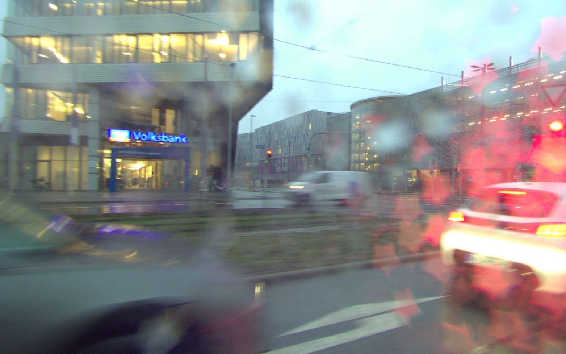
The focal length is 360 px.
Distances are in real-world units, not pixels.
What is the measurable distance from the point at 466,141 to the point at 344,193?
66.5 metres

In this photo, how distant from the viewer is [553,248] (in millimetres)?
3914

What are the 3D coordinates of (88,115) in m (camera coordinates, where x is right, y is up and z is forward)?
(-15.53, 4.72, 29.44)

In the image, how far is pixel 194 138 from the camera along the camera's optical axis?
1388 inches

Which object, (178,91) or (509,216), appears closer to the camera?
(509,216)

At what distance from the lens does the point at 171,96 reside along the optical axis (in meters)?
33.7

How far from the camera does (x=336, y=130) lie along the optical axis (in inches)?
1226

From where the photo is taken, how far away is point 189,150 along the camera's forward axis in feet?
106

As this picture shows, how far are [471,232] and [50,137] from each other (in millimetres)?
35545

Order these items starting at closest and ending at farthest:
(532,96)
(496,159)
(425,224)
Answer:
(425,224), (532,96), (496,159)

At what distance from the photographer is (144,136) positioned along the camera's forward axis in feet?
108

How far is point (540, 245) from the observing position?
3.99m

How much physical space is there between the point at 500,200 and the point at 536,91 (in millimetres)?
9074

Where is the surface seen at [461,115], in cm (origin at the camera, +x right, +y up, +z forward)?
(3896, 1284, 7562)

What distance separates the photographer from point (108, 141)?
31.8m

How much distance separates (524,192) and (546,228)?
1.99 ft

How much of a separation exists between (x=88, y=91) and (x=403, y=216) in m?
27.3

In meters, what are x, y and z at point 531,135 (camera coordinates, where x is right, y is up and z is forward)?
(8.20, 1.31, 11.33)

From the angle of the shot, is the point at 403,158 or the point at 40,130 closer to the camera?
the point at 40,130

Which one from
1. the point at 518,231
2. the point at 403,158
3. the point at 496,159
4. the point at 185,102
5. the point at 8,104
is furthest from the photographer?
the point at 496,159

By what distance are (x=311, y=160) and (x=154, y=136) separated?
1475 cm

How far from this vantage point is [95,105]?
1165 inches

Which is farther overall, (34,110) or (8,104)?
(34,110)
